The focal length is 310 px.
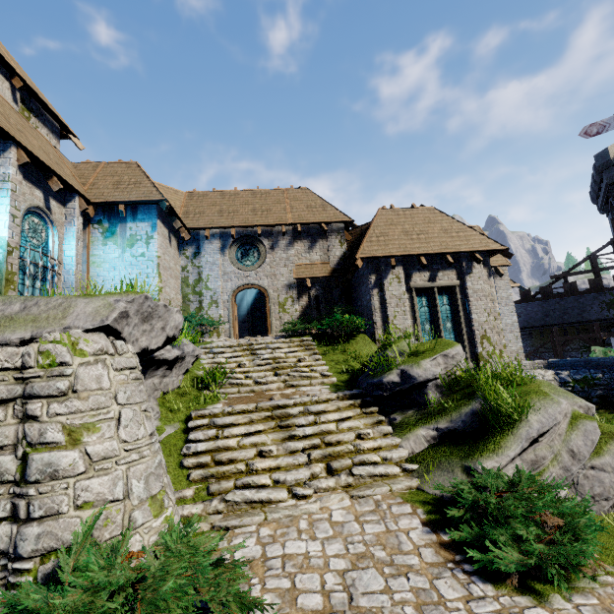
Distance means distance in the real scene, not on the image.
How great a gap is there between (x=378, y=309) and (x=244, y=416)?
26.6ft

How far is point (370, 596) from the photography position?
3955 millimetres

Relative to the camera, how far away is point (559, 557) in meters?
3.91

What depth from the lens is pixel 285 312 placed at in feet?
53.7

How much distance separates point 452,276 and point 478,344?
324 cm

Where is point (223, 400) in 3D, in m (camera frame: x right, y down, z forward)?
(-2.37, 2.67, 8.99)

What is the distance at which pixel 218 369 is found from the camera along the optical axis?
35.1 feet

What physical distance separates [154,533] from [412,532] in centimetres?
392

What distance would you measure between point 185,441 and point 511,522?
21.2 ft

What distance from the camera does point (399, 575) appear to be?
4318 mm

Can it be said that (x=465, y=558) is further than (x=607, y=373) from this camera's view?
No

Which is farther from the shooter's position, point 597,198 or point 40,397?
point 597,198

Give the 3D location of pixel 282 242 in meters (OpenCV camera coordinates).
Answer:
(-1.30, -3.48, 16.98)

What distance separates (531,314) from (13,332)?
40847mm

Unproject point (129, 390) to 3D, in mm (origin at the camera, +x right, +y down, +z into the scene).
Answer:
(-2691, 1258, 4800)

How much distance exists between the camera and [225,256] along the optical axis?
54.6ft

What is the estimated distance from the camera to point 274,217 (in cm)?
1712

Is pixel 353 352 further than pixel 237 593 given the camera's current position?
Yes

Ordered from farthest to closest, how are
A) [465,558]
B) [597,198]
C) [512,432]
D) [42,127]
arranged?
[597,198]
[42,127]
[512,432]
[465,558]

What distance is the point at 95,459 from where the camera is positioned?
13.5 feet

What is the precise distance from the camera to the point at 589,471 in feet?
21.1

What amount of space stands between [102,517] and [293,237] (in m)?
14.9

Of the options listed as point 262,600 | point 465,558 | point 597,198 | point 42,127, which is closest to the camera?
point 262,600
